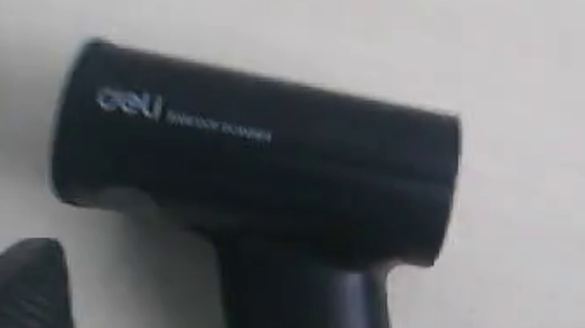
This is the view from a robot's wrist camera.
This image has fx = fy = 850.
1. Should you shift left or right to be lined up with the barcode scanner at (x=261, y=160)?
left
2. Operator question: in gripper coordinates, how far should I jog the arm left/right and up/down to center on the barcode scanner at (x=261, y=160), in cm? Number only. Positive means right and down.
-2.0, 2.3
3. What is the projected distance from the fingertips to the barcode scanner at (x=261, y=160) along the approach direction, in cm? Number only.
8.6
